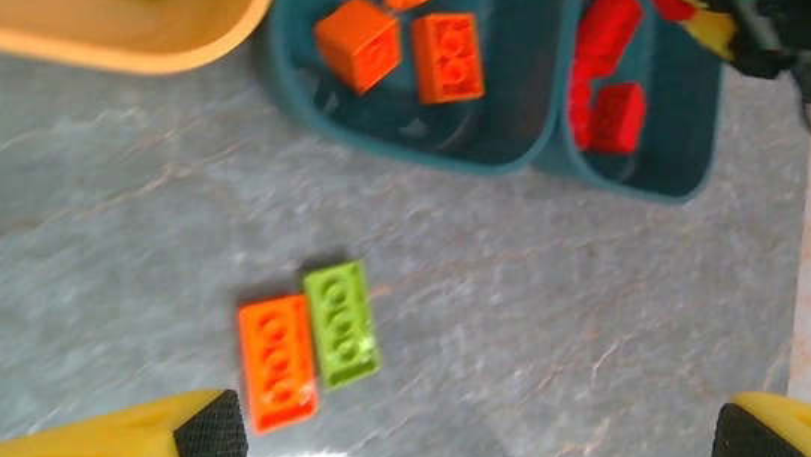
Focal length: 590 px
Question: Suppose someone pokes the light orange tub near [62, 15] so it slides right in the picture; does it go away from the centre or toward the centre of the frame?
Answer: Toward the centre.

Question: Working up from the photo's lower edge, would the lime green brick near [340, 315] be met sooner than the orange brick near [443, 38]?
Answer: Yes.

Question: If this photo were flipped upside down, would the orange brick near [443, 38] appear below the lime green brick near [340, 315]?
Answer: Yes.

